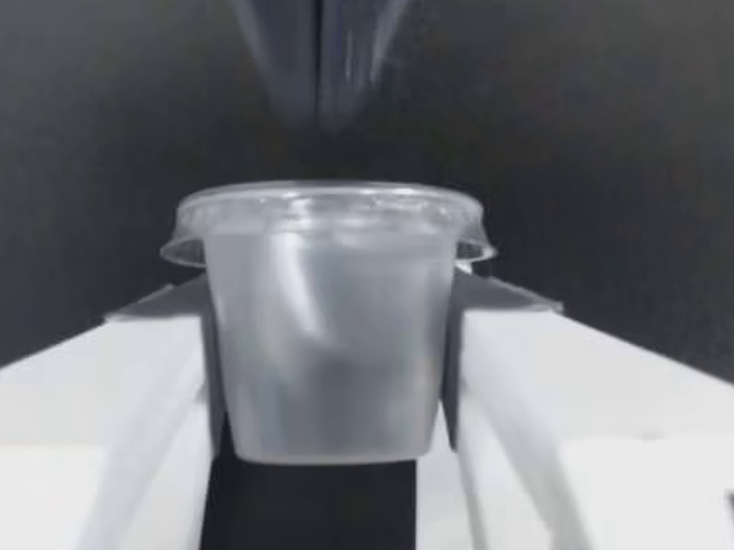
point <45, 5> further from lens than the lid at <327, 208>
yep
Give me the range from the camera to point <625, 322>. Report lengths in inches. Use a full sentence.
The z-distance from the camera to point <625, 322> is 5.6 inches.
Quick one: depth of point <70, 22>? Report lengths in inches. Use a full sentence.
The distance between the lens and point <70, 22> is 6.2 inches.
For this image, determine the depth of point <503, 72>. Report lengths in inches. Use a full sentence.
The depth of point <503, 72> is 6.1 inches.
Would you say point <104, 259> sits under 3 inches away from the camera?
nope
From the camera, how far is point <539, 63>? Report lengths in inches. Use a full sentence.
From the viewpoint of this photo, point <539, 63> is 6.2 inches away.
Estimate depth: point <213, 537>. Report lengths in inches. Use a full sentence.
From the lens, point <213, 537> is about 5.5 inches away.
